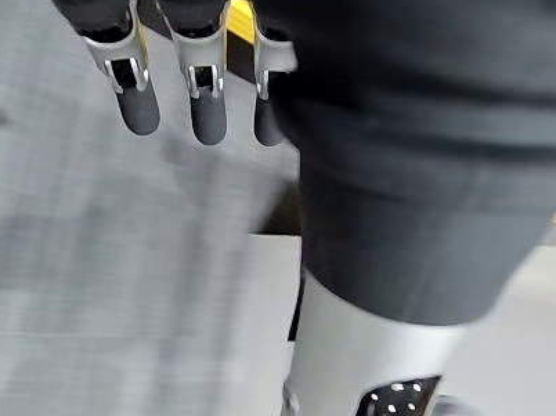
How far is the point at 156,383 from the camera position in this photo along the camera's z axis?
642 millimetres

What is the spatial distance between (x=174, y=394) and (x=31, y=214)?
1.170ft

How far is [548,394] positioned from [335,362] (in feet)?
1.279

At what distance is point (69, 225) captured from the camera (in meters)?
0.573

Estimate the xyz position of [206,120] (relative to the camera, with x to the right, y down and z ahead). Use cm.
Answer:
(-3.4, -4.1, 20.3)

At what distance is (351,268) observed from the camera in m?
0.082

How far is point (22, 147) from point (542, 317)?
2.056 feet

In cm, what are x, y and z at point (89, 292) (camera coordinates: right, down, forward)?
(-27.1, 12.1, 58.4)

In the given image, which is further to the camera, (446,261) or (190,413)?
(190,413)

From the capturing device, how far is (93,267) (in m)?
0.590

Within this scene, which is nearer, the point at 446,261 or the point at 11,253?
the point at 446,261

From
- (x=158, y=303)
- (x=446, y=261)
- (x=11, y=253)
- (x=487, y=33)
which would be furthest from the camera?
(x=158, y=303)

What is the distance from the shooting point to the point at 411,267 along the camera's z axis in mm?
77

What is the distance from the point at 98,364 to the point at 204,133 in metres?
0.510

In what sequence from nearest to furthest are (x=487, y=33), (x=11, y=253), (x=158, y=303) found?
(x=487, y=33)
(x=11, y=253)
(x=158, y=303)

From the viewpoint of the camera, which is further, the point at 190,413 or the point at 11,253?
the point at 190,413

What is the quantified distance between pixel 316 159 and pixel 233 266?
2.279ft

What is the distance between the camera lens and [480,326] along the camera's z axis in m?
0.432

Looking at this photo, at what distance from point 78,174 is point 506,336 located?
56.2 centimetres

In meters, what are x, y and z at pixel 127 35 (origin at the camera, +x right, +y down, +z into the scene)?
(-0.045, -0.051, 0.128)

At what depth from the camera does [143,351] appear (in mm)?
631

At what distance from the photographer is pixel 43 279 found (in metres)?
0.546

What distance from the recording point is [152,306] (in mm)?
646
